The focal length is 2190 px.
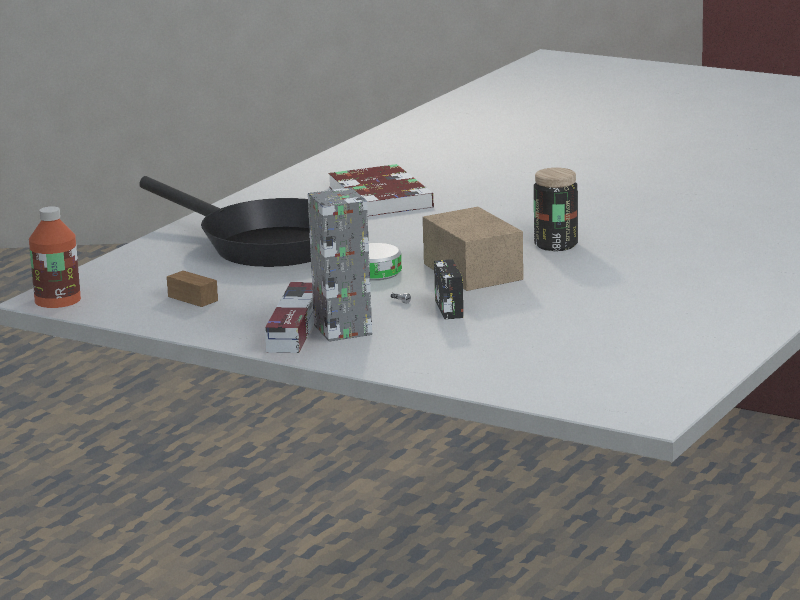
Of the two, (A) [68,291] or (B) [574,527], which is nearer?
(A) [68,291]

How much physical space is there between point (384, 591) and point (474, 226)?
124.5 centimetres

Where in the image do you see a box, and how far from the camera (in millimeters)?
(291,320), 3088 millimeters

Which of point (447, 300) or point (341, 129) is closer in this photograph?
point (447, 300)

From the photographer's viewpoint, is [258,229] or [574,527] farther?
[574,527]

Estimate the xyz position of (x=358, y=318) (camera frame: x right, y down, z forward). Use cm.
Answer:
(-5.9, 2.6, 311.6)

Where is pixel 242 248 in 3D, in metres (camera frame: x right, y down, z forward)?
(-0.245, -0.080, 3.407)

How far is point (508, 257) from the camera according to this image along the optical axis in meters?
3.306

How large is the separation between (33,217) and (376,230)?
304.6 cm

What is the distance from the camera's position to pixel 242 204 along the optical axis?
141.52 inches

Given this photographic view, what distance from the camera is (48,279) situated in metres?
3.266

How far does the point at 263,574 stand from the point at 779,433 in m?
1.309

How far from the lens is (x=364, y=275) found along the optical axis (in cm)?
309.8

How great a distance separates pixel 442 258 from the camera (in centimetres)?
334.8

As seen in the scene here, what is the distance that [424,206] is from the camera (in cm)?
368.3

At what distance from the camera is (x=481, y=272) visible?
10.804 ft

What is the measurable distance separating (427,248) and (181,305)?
397mm

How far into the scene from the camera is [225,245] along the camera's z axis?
3.425m
